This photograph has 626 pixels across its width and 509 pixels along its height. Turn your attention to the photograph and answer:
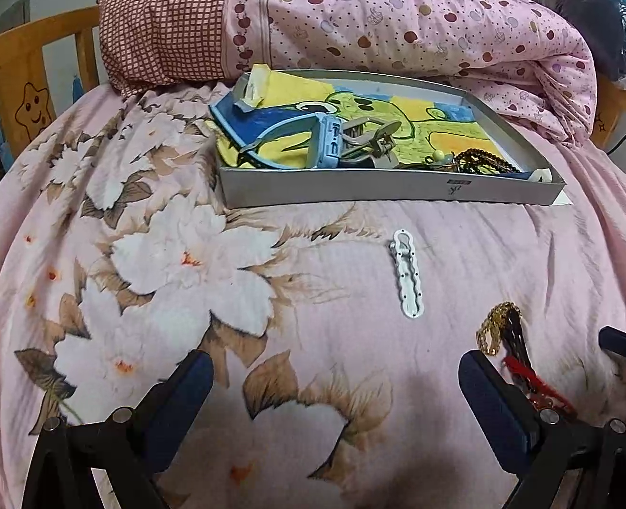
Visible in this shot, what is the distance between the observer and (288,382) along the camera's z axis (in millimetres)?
124

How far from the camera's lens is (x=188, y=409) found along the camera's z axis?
83 mm

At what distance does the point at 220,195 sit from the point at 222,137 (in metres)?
0.044

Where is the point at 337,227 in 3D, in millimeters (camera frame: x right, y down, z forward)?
(16, -18, 195)

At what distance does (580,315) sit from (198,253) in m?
0.285

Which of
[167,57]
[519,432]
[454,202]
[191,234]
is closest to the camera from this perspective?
[519,432]

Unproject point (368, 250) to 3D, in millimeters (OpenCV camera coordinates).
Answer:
(35, -3, 181)

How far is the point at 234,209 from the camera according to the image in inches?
8.02

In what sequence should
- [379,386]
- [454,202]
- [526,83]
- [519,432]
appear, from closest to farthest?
1. [519,432]
2. [379,386]
3. [454,202]
4. [526,83]

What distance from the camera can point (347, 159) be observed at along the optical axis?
0.228m

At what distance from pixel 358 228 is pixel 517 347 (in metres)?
0.132

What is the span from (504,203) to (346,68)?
28.7 cm

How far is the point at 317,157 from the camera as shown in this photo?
0.658 feet

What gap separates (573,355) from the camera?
0.132 meters

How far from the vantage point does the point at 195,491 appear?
3.35 inches

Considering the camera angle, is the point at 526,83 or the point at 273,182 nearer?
the point at 273,182

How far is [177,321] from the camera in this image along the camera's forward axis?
0.140 meters

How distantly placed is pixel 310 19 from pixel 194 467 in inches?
17.25

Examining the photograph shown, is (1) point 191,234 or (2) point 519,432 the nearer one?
(2) point 519,432

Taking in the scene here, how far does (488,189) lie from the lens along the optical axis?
0.217 meters

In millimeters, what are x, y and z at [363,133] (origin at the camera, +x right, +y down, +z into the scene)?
(44, -110, 246)

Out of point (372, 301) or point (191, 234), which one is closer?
point (372, 301)

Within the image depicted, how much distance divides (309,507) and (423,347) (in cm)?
9.7
